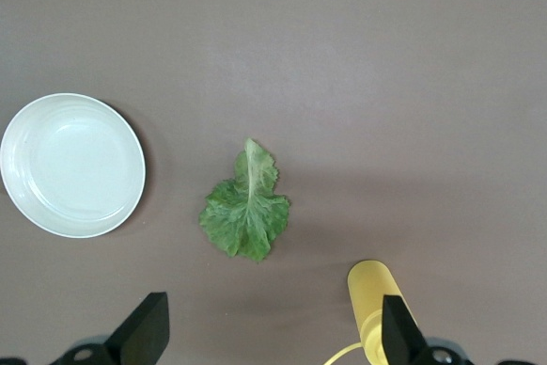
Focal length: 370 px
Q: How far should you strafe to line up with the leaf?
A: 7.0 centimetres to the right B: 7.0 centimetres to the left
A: B
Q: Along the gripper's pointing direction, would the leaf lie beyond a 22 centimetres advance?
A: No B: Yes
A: B
